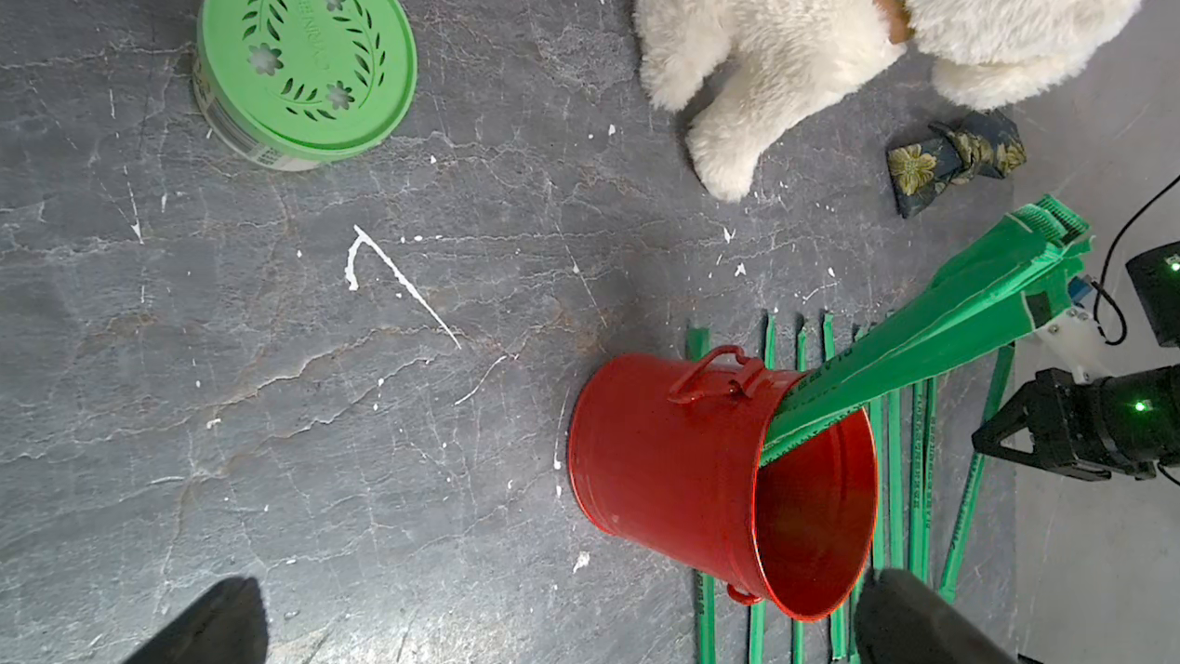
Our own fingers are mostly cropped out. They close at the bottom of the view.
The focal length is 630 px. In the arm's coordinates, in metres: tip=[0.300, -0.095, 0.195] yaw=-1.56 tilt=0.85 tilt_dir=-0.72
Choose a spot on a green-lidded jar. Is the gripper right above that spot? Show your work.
Green-lidded jar: pixel (306, 48)
Going straight down, the gripper lands at: (279, 456)
Gap right in the image ~ -0.011 m, ignoring height (the point only appears right of the landing spot because of the viewpoint)
Gap up in the image ~ 0.128 m
Image right, in the arm's axes = (cos(yaw), sin(yaw)) = (cos(-1.56), sin(-1.56)) = (0.011, -1.000)
Image up, in the arm's axes = (-sin(yaw), cos(yaw)) = (1.000, 0.011)
Move = gap right * image right + gap up * image up = -0.011 * (0.011, -1.000) + 0.128 * (1.000, 0.011) = (0.128, 0.012) m
New position = tip + move = (0.300, -0.095) + (0.128, 0.012) = (0.428, -0.083) m
Length of the move = sqrt(0.128**2 + 0.012**2) = 0.129 m
Lined up (within 0.02 m)? 0.129 >= 0.02, so no
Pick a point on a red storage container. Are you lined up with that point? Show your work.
Red storage container: pixel (677, 465)
Going straight down, the gripper lands at: (279, 456)
Gap right in the image ~ 0.137 m
Gap up in the image ~ -0.007 m
Image right, in the arm's axes = (cos(yaw), sin(yaw)) = (cos(-1.56), sin(-1.56)) = (0.011, -1.000)
Image up, in the arm's axes = (-sin(yaw), cos(yaw)) = (1.000, 0.011)
Move = gap right * image right + gap up * image up = 0.137 * (0.011, -1.000) + (-0.007) * (1.000, 0.011) = (-0.005, -0.137) m
New position = tip + move = (0.300, -0.095) + (-0.005, -0.137) = (0.295, -0.232) m
Length of the move = sqrt((-0.005)**2 + (-0.137)**2) = 0.137 m
Lined up (within 0.02 m)? 0.137 >= 0.02, so no
